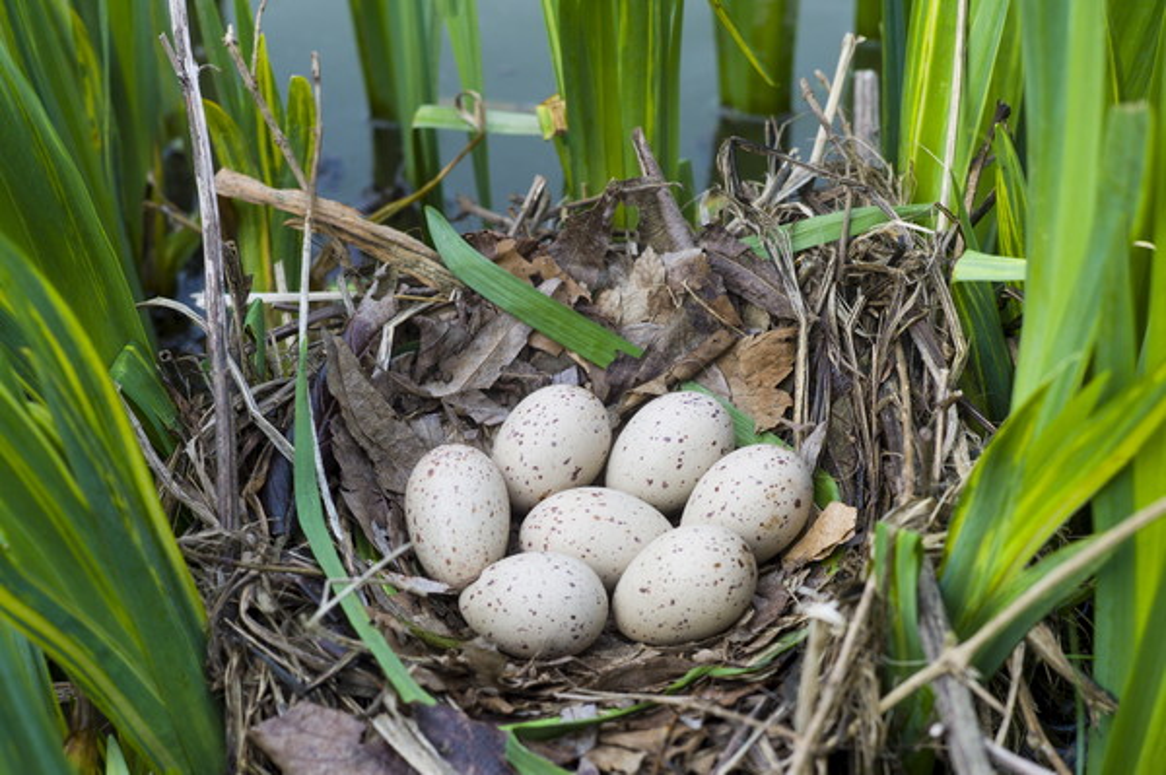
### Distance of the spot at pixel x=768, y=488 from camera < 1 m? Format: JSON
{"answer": true}

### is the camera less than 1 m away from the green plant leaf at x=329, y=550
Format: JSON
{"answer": true}

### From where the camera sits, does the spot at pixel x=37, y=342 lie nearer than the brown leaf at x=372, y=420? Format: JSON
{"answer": true}

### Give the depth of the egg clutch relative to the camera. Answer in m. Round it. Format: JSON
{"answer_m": 0.56}

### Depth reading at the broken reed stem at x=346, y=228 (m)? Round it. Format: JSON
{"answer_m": 0.60}

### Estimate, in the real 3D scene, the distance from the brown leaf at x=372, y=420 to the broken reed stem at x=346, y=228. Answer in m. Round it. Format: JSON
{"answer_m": 0.06}

